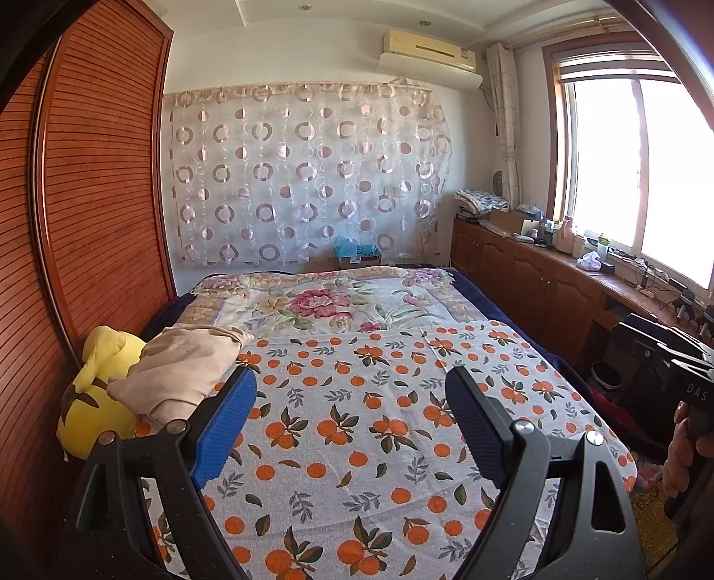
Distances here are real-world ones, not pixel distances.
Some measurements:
Query: how far is it the spot at pixel 454,297 to the spot at pixel 414,483
Result: 1.16 metres
Query: Pick the farther one: the spot at pixel 502,230 or the spot at pixel 411,300.
Result: The spot at pixel 502,230
Query: How far does the spot at pixel 205,89 lie from the point of view of this shot?
Result: 1.39 metres
Query: How far is the spot at pixel 383,295 from me, looking through this camera?
Result: 1.27 metres
